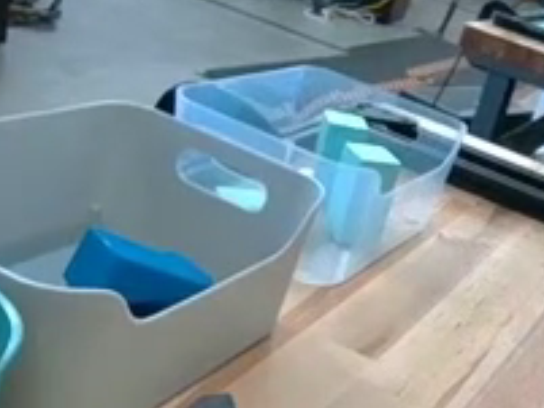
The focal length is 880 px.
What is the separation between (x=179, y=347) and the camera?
37.9 cm

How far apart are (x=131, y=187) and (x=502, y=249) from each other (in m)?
0.287

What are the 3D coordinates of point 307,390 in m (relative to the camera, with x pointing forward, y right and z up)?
(0.423, 0.018, -0.091)

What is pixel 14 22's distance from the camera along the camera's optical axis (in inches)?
150.40

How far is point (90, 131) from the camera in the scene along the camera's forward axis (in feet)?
1.615

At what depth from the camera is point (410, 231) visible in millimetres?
633

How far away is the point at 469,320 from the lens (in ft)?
1.734

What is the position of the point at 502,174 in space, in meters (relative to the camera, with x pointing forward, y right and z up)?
(0.784, 0.210, 0.028)

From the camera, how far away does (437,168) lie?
629 mm

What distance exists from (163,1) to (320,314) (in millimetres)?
4433

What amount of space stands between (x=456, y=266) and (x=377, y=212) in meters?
0.074

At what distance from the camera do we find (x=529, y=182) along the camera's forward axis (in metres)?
0.780

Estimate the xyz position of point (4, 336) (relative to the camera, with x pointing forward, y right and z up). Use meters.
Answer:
(0.283, -0.081, -0.041)

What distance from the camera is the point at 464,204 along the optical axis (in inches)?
28.57

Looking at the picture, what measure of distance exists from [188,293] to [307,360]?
0.074 m

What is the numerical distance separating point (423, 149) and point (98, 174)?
0.276 metres

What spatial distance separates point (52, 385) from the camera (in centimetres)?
32.4

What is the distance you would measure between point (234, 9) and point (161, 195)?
454.7 cm
